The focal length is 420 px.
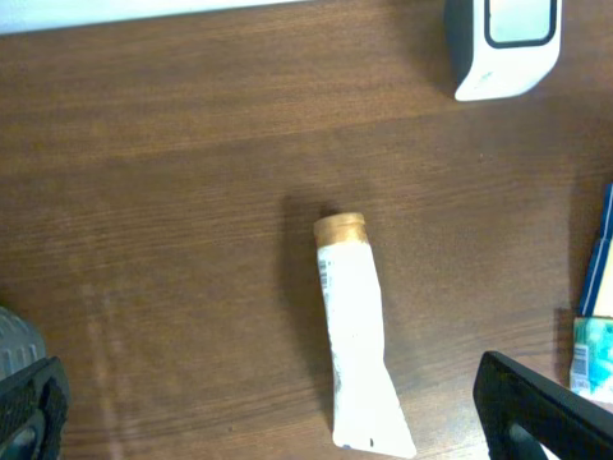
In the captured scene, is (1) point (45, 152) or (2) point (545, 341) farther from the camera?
(2) point (545, 341)

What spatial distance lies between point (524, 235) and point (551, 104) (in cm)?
15.7

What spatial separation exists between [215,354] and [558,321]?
13.89 inches

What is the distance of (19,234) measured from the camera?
0.380 meters

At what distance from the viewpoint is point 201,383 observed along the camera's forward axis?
384 millimetres

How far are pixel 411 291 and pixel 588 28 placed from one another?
1.246 ft

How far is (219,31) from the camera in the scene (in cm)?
44.1

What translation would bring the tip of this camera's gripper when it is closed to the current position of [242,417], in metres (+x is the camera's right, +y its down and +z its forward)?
(-0.053, 0.142, 0.291)

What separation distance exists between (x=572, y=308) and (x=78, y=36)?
0.592 meters

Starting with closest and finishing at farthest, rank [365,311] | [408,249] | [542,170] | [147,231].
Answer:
1. [365,311]
2. [147,231]
3. [408,249]
4. [542,170]

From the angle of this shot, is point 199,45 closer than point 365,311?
No

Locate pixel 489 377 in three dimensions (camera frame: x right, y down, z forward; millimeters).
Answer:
(40, 33, 94)

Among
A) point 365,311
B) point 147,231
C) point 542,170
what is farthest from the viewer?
point 542,170

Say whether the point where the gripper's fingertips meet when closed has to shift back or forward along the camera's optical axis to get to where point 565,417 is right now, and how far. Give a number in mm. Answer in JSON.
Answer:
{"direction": "back", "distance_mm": 23}

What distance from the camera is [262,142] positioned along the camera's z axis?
1.410 ft

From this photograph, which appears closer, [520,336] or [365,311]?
[365,311]

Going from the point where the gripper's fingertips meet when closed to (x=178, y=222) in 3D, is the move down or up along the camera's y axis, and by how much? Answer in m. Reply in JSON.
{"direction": "up", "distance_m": 0.041}

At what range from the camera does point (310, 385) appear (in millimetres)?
399

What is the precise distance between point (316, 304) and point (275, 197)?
0.378ft

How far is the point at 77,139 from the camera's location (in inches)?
15.83

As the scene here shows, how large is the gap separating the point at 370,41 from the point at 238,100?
16.3cm

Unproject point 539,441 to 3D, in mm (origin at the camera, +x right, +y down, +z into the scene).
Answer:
(43, 39, 79)

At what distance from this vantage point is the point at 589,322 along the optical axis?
0.440 m

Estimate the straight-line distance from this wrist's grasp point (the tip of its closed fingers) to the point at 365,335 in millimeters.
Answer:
285

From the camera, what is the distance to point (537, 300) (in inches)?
17.56

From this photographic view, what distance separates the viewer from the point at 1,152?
389 millimetres

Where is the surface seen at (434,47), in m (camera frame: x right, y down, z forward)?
(0.143, -0.204, 0.475)
